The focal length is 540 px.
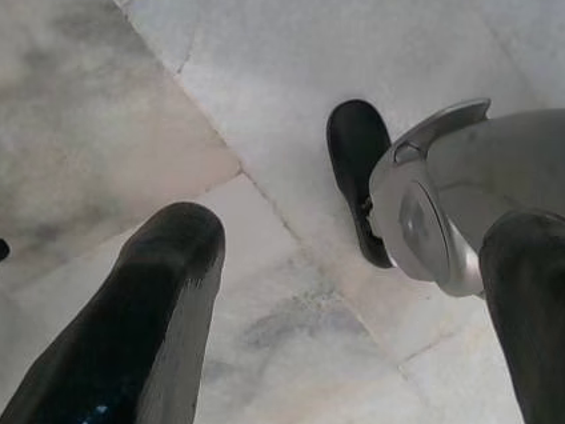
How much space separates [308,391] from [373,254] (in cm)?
18.3

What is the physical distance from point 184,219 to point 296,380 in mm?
573

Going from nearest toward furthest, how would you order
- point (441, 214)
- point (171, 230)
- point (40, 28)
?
point (171, 230) < point (441, 214) < point (40, 28)

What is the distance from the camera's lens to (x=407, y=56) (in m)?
0.587

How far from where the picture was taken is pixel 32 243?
616 mm

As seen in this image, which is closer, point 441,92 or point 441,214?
point 441,214

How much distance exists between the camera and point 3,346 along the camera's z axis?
63.3 centimetres

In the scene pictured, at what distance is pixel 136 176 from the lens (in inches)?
23.57

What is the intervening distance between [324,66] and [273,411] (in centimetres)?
40.7

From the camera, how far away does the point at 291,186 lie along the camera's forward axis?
61.2 centimetres

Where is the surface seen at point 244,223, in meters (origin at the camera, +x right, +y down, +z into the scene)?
(-0.043, 0.013, 0.611)

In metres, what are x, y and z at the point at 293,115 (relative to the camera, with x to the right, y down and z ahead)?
(0.013, -0.107, 0.599)

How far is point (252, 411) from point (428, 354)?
8.76 inches

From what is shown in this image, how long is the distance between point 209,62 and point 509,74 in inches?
13.24

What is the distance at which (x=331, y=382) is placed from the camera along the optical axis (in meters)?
0.631

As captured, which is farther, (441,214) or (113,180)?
(113,180)

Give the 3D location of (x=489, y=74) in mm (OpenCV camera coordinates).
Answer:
(235, -157, 596)

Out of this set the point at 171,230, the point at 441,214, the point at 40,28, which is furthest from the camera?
the point at 40,28

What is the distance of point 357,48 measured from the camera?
1.917 feet

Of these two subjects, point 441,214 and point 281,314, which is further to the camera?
point 281,314

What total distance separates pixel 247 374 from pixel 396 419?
0.189 meters

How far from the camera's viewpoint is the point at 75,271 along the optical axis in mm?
617

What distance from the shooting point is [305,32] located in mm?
580
